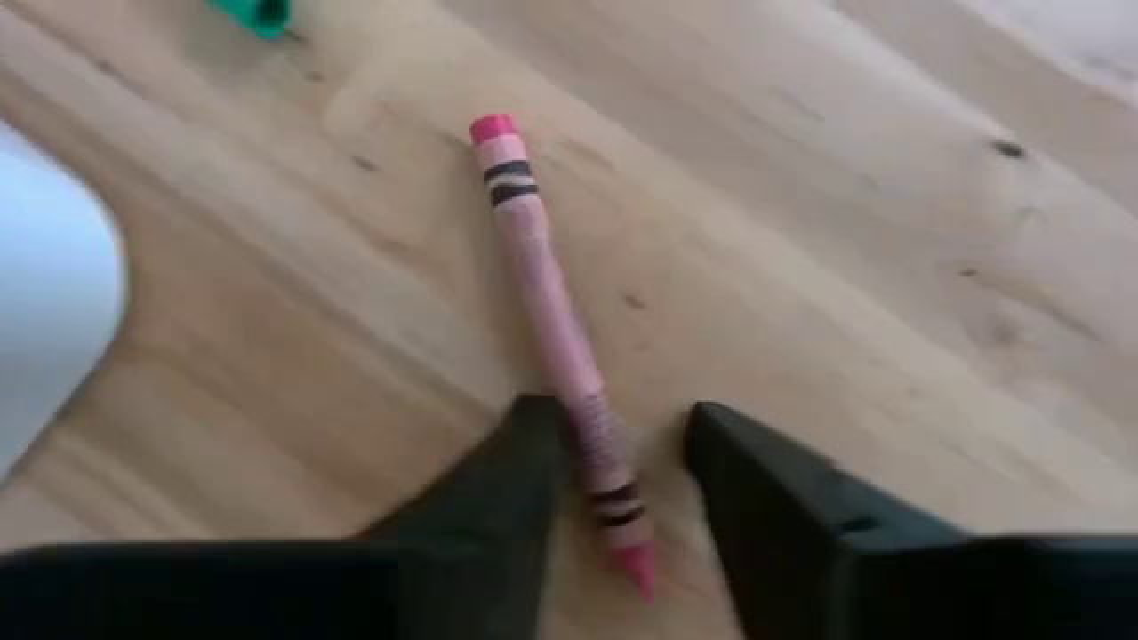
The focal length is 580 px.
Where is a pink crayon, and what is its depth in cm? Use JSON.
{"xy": [504, 159], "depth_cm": 9.4}
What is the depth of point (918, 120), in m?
0.10
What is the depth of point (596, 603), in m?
0.10
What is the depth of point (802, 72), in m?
0.10
